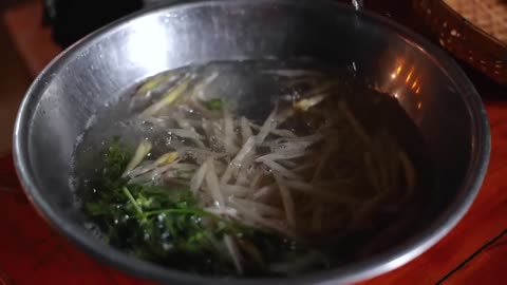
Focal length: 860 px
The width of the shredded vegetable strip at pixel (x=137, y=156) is 7 mm.
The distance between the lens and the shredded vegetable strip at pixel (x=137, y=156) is 588 mm.
